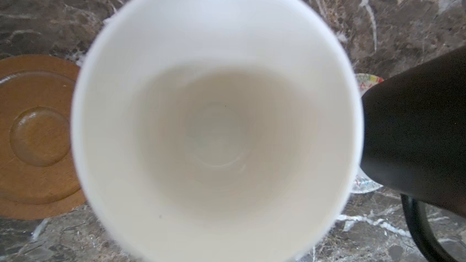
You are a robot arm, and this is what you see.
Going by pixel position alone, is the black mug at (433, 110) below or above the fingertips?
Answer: above
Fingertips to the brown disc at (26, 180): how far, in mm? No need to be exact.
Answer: 156 mm
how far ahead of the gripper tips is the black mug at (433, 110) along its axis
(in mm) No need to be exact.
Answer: 14 mm
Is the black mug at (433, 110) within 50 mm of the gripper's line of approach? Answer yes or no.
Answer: no
